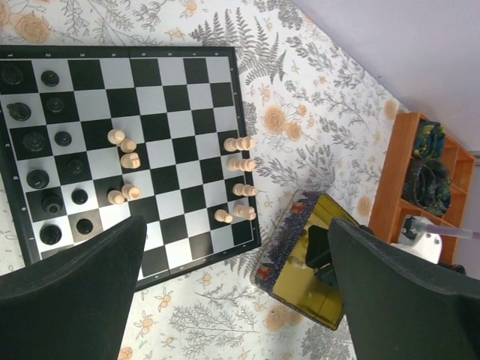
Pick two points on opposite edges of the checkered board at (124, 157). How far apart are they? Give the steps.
Real size ≈ 24.0 cm
Edge pixels: (2, 175), (222, 143)
Size in pixels = √((222 - 2)² + (175 - 143)²) = 222 px
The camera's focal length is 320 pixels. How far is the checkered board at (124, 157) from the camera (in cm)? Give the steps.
Depth = focal length · real size / size in pixels = 320 · 24.0 / 222 = 34.6 cm
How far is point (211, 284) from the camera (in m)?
0.453
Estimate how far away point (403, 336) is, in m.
0.082
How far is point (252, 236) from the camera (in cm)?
46.5
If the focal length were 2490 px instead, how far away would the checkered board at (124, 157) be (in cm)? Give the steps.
Depth = focal length · real size / size in pixels = 2490 · 24.0 / 222 = 269.2 cm
